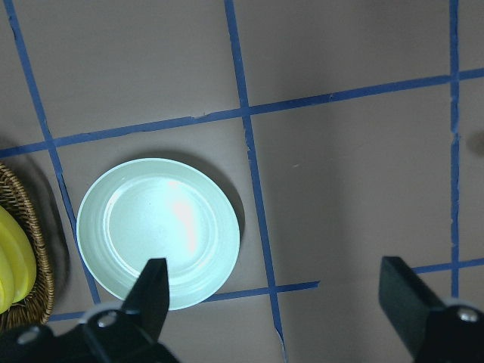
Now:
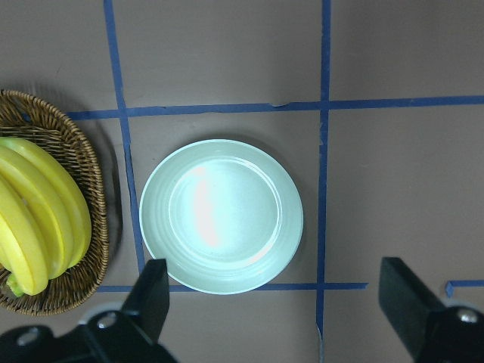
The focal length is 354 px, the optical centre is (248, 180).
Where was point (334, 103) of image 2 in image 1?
[255, 108]
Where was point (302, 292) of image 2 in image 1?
[255, 298]
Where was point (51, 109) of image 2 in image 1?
out of view
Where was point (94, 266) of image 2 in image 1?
[43, 296]
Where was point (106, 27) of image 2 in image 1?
[20, 63]
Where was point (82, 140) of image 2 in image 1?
[9, 176]
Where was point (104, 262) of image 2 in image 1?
[50, 291]
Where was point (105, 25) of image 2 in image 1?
[19, 61]
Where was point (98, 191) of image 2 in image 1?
[33, 224]
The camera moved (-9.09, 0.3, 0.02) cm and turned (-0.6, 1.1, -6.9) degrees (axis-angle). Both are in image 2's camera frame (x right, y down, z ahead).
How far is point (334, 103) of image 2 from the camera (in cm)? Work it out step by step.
In image 1: (255, 108)
Lens distortion: small
Without the rotation = (255, 108) rotated by (0.6, -1.1, 6.9) degrees = (257, 105)
Disparity in x = 257 − 334 = -77 px
Pixels from centre = 257 − 248 = 9 px
Depth = (focal length × move right − pixels from centre × move ahead) ÷ disparity = (354 × (-9.09) − 9 × 0.02) ÷ (-77) = (-3217.86 − 0.18) ÷ (-77) = -3218.04 ÷ (-77) = 41.8 cm
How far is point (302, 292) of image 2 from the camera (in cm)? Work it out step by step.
In image 1: (255, 298)
Lens distortion: small
Without the rotation = (255, 298) rotated by (0.6, -1.1, 6.9) degrees = (234, 294)
Disparity in x = 234 − 302 = -68 px
Pixels from centre = 234 − 248 = -14 px
Depth = (focal length × move right − pixels from centre × move ahead) ÷ disparity = (354 × (-9.09) − (-14) × 0.02) ÷ (-68) = (-3217.86 − (-0.28)) ÷ (-68) = -3217.58 ÷ (-68) = 47.3 cm
